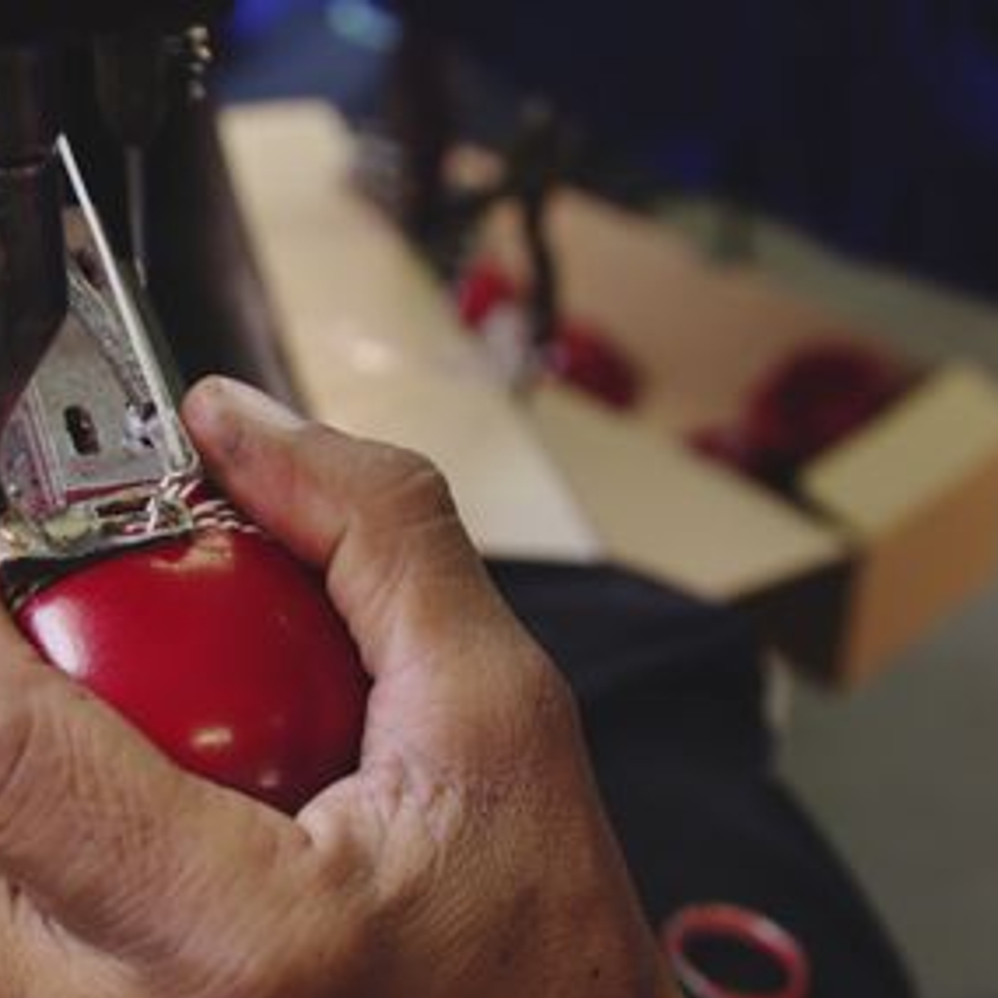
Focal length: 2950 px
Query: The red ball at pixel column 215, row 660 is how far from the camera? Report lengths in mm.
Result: 551
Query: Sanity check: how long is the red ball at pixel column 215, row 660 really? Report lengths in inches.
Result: 2.5
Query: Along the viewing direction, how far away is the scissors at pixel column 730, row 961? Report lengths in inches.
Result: 29.9
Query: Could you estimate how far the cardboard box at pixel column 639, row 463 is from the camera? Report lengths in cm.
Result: 117.6
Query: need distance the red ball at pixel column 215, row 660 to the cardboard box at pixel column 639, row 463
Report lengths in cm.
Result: 65.0
